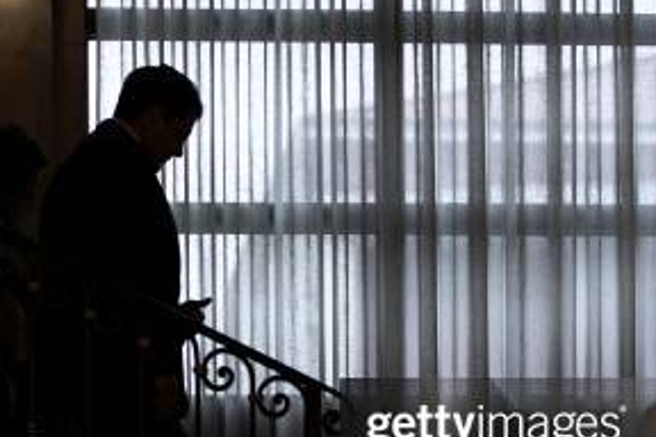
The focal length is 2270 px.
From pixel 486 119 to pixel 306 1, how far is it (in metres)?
0.96

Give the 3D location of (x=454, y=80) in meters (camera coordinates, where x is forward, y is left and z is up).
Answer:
(10.13, -0.56, 0.61)

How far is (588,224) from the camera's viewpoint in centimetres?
1020

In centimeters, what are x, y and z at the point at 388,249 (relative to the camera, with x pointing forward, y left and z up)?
(999, -26, -14)

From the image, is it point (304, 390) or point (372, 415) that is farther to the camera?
point (372, 415)

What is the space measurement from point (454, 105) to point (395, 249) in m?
0.70

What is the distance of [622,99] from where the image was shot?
10.2 m

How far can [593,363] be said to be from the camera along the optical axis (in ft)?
33.3

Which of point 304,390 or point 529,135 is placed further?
point 529,135

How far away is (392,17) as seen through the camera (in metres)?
10.1

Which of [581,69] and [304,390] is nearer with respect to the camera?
[304,390]

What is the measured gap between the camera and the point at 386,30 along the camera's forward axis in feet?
33.0

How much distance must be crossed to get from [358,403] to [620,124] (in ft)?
5.65

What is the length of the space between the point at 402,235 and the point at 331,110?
63 centimetres

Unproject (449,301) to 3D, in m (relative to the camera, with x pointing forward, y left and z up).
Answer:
(10.05, -0.54, -0.37)

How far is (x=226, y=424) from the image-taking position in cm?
980

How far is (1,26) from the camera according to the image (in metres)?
9.62

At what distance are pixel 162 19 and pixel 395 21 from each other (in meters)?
1.03

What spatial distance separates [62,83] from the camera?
384 inches

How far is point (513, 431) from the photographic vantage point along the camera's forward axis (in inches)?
399

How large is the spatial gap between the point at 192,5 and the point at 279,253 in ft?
3.77
